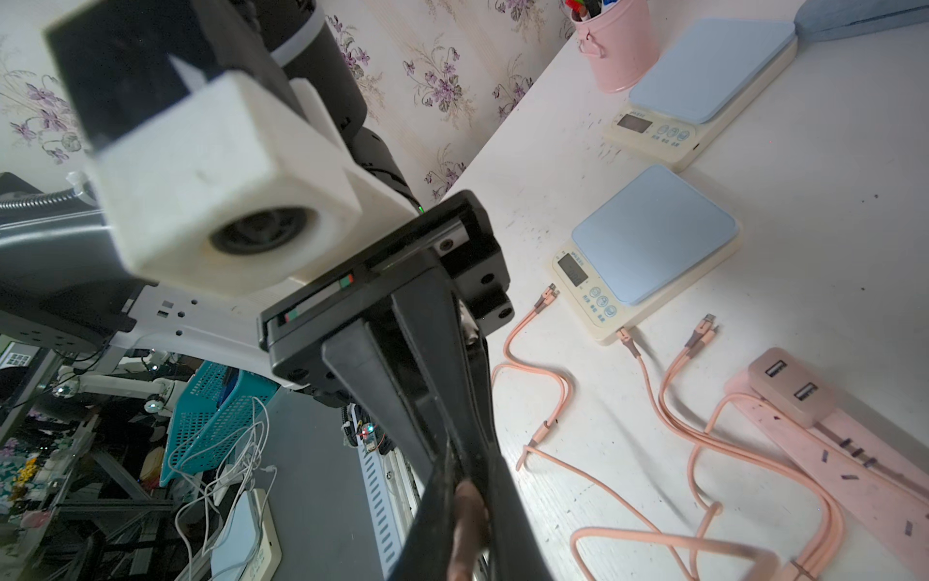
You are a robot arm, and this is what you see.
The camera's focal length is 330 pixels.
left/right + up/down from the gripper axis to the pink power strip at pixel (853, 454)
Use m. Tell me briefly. Move 0.252 m right and 0.098 m down.
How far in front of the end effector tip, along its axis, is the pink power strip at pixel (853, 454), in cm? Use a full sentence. Moving straight along its axis, the tool tip reaches the level of the pink power strip at pixel (853, 454) after 8.5 cm.
